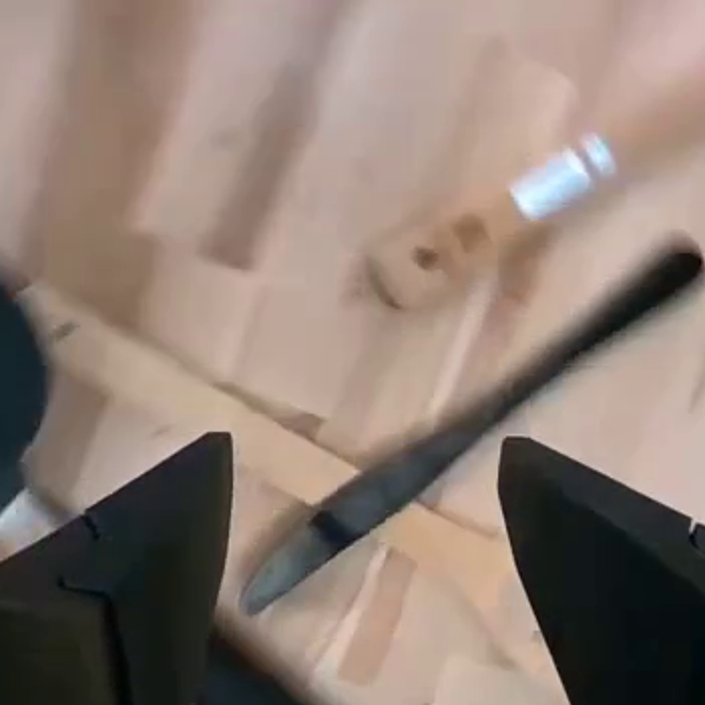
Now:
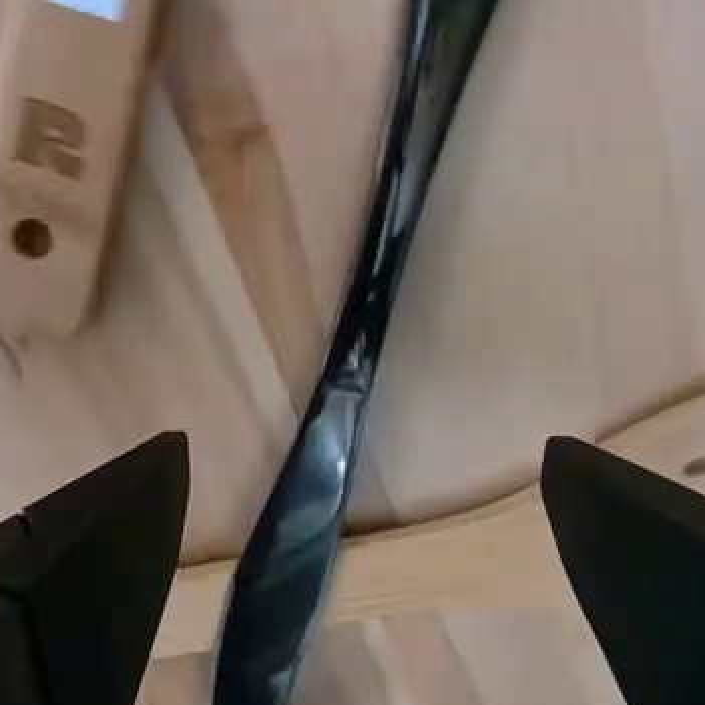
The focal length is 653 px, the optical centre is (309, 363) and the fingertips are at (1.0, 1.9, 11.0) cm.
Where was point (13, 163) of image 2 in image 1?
[450, 228]
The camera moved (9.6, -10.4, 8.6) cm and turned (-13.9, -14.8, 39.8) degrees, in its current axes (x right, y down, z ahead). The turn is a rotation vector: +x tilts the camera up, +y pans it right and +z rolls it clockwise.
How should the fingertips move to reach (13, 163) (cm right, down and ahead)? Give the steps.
In image 1: (450, 228)
Lens distortion: small
Without the rotation = (450, 228) rotated by (13.9, 14.8, -39.8) degrees = (446, -90)
Shift in x = 446 − 13 = 433 px
Pixels from centre = 446 − 309 = 137 px
Depth = (focal length × move right − pixels from centre × move ahead) / shift = (653 × 9.6 − 137 × 8.6) / 433 = (6268.8 − 1178.2) / 433 = 5090.6 / 433 = 11.8 cm
Right of the camera = (x − centre x) × depth / focal length = (13 − 309) × 11.8 / 653 = -5.3 cm
Down from the camera = (y − centre y) × depth / focal length = (163 − 363) × 11.8 / 653 = -3.6 cm
Offset = (right, down, depth) − fingertips = (-5.3, -3.6, 11.8) − (1.0, 1.9, 11.0) = (-6.3, -5.5, 0.8) cm
Between the fingers? no
